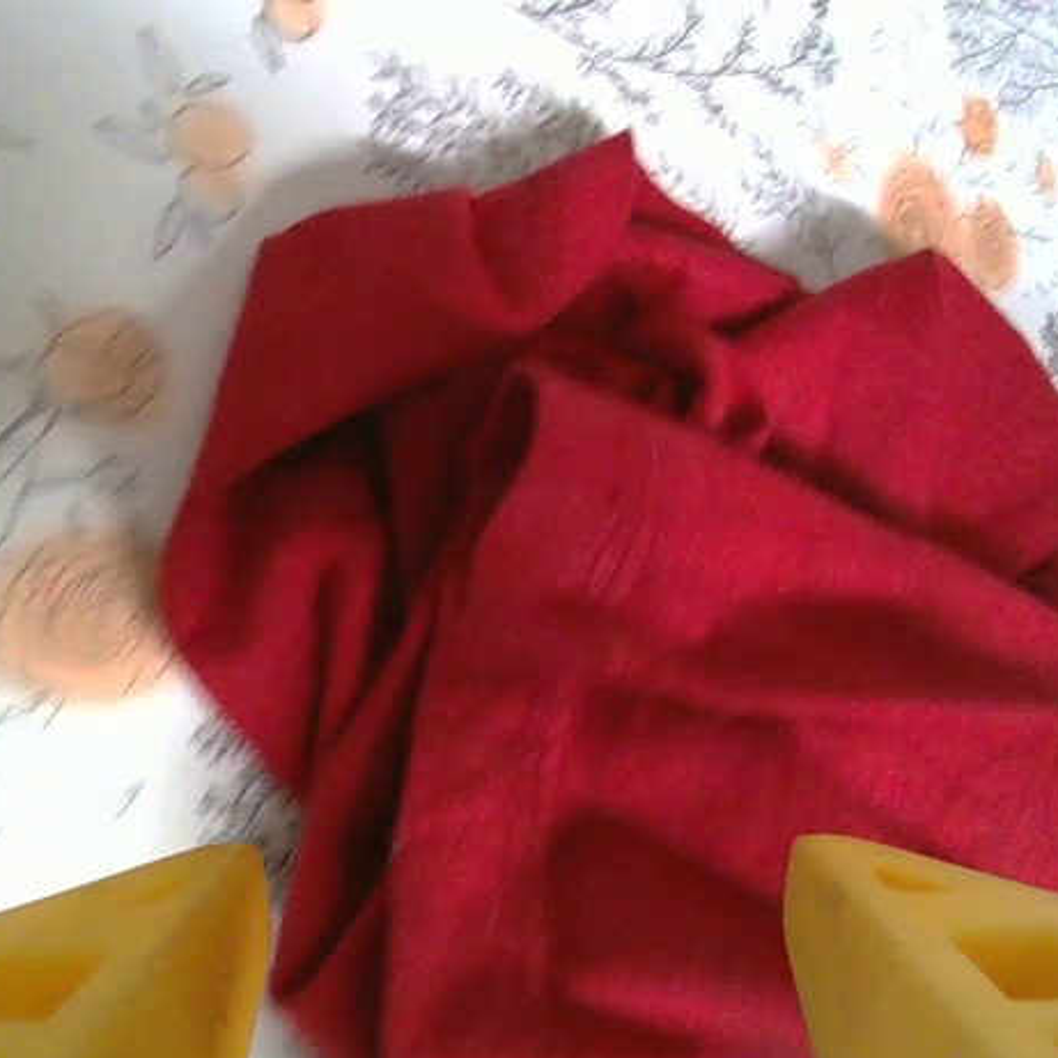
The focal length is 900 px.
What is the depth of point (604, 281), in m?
0.179
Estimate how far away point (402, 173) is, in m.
0.171
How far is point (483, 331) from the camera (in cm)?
14.8
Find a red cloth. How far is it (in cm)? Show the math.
Pixel: (460, 480)
Edges: (564, 163), (777, 918)
Apparent size = √((777 - 564)² + (918 - 163)²) = 784 px
Real size ≈ 14.0 cm
Distance from the camera = focal length · real size / apparent size = 900 · 14.0 / 784 = 16.1 cm
